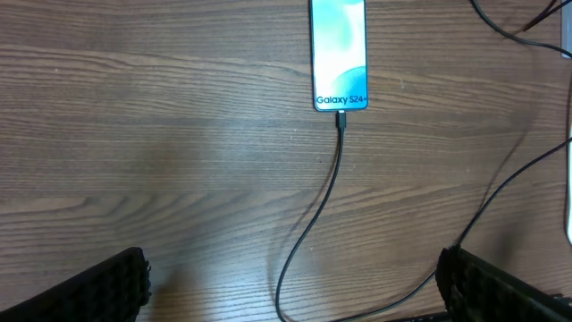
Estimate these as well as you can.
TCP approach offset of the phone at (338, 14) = 34.6 cm
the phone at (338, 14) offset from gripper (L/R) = right: 6.6 cm
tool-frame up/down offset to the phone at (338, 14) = up: 7.8 cm
